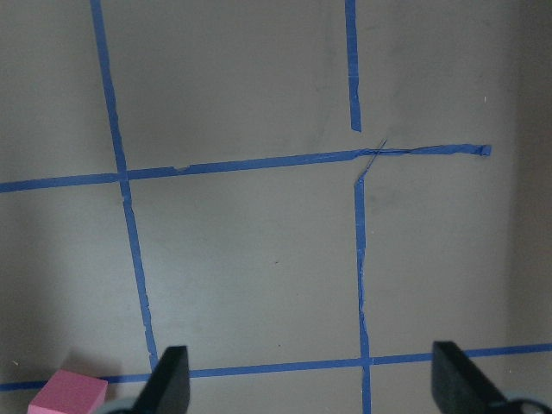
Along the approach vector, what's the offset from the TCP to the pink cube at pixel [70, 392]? About 0.261 meters along the axis.
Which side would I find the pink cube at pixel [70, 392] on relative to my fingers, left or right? Looks like left.
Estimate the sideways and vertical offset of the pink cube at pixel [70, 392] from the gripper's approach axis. Go 0.244 meters left and 0.175 meters down.
